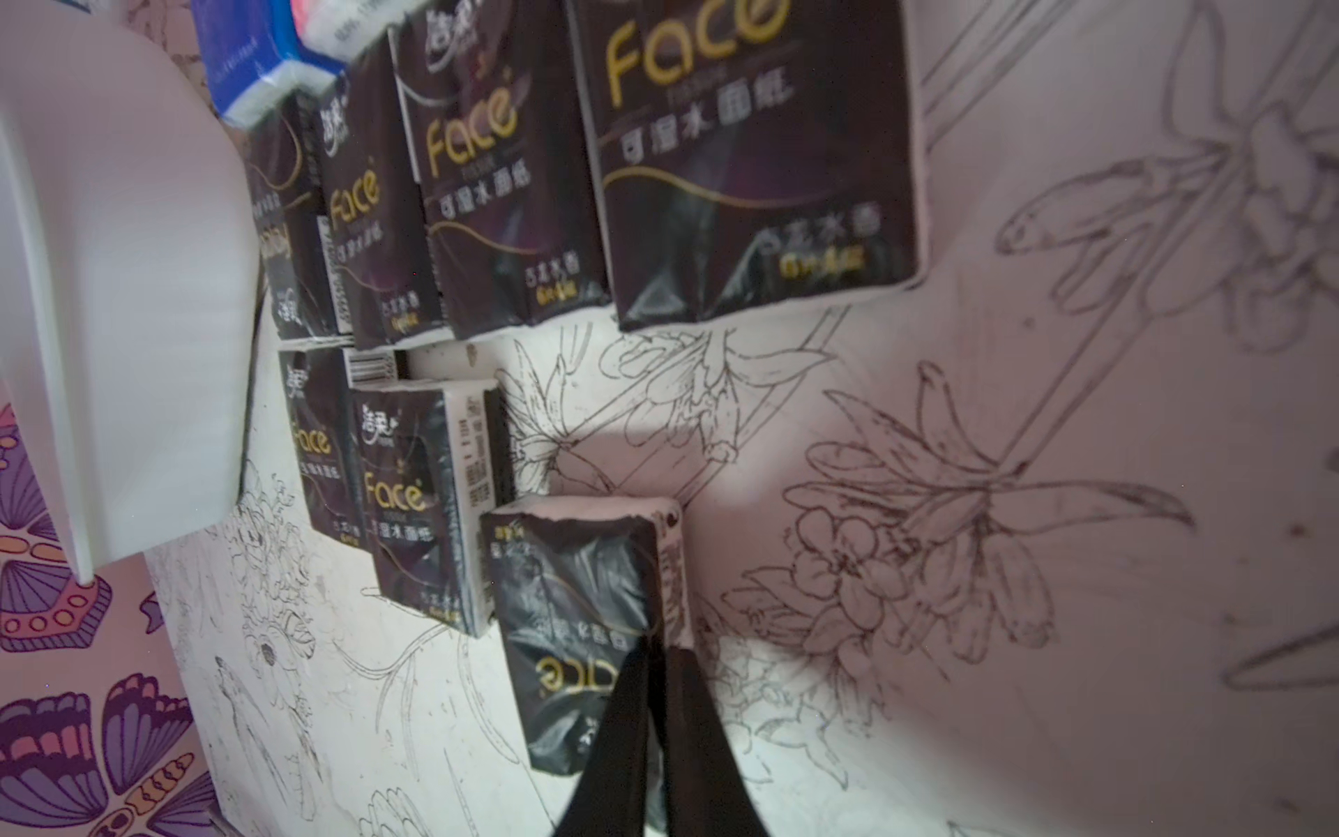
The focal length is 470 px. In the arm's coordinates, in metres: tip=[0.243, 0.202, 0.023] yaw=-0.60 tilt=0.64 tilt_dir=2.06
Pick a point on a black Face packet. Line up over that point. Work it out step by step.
Black Face packet: pixel (383, 266)
Going straight down, the gripper lands at: (661, 678)
Gap right in the picture ≈ -0.076 m
Gap up in the picture ≈ 0.078 m
Picture right, in the arm's axes = (cos(yaw), sin(yaw)) = (cos(-0.60), sin(-0.60)) = (0.825, -0.565)
Picture up, in the arm's axes = (-sin(yaw), cos(yaw)) = (0.565, 0.825)
Move = gap right * picture right + gap up * picture up = -0.076 * (0.825, -0.565) + 0.078 * (0.565, 0.825) = (-0.019, 0.107) m
Target = tip + move = (0.243, 0.202) + (-0.019, 0.107) = (0.224, 0.309) m
Length of the move = sqrt((-0.019)^2 + 0.107^2) = 0.109 m
Lined up before moving (within 0.02 m)? 0.109 >= 0.02, so no
